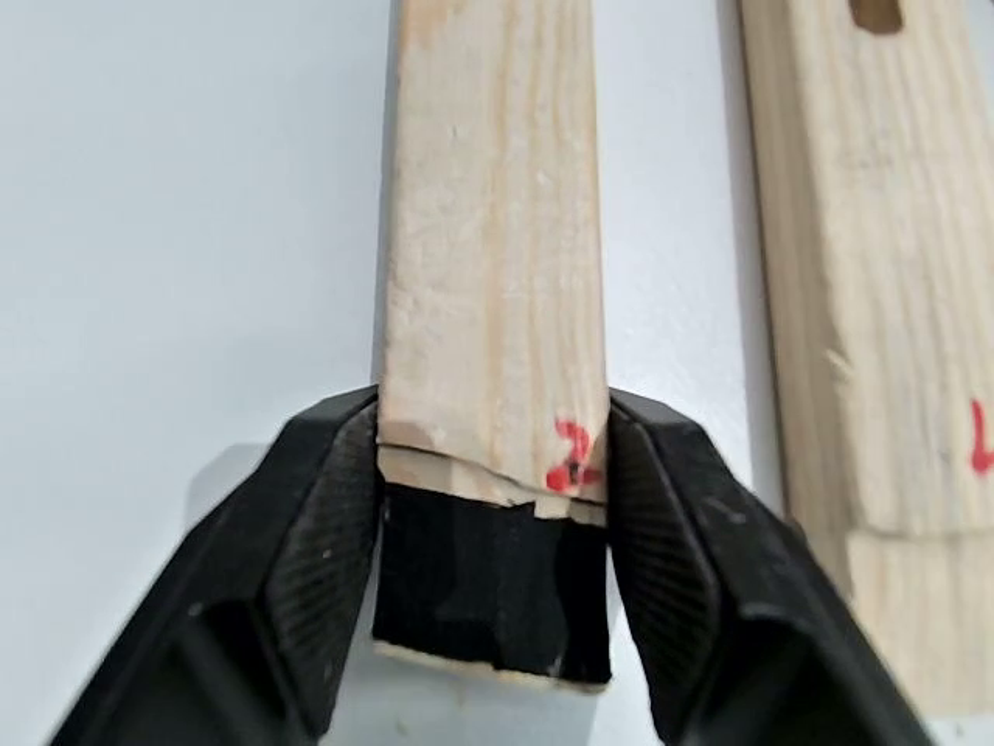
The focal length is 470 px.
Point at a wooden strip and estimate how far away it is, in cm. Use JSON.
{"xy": [494, 384], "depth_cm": 8.3}
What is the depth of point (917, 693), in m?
0.08
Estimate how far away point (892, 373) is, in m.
0.08
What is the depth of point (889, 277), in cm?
8.8
